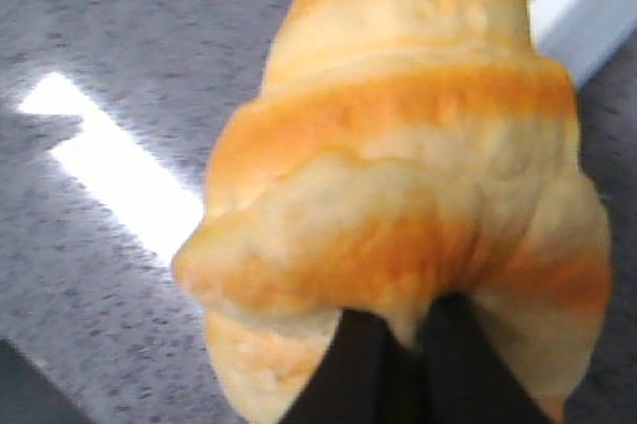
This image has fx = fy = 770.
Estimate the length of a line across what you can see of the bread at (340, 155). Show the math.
Actual size ≈ 6.2 cm
Endpoints: (209, 165), (578, 137)
Size in pixels = √((578 − 209)² + (165 − 137)²) = 370 px
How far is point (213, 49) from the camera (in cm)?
31.2
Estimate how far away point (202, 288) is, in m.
0.122
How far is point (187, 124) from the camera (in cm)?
30.7
